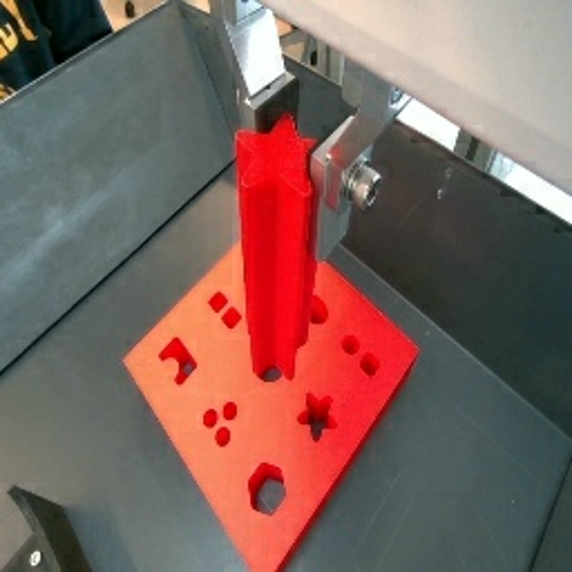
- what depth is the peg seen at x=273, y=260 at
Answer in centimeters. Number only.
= 14.3
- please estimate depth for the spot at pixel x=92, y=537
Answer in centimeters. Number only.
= 35.5
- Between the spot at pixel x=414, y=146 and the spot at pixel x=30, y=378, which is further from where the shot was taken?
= spot at pixel x=30, y=378
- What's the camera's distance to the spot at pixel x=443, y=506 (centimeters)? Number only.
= 34.9
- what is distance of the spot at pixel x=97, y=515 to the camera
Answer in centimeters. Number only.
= 36.4
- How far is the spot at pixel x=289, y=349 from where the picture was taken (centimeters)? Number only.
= 17.1
